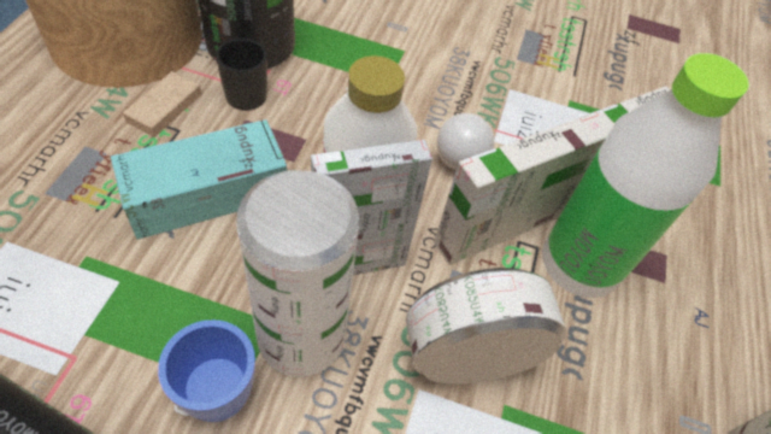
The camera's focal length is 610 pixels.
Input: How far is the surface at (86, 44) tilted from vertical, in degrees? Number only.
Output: 0
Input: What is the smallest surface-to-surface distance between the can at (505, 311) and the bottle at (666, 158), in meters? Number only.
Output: 0.044
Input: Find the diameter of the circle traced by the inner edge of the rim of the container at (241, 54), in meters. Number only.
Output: 0.032
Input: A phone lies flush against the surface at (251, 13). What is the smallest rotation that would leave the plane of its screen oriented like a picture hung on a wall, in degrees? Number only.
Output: 0
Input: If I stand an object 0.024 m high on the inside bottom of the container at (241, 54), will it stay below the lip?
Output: yes
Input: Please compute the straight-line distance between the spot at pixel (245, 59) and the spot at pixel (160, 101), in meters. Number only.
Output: 0.072
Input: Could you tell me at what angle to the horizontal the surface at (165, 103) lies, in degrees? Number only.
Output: 1
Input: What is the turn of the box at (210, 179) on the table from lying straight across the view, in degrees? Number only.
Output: 24
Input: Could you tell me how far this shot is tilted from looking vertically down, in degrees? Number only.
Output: 35
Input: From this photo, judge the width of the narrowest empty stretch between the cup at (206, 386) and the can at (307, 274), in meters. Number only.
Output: 0.006
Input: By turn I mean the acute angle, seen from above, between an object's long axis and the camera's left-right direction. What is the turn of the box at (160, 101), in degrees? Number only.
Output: 61
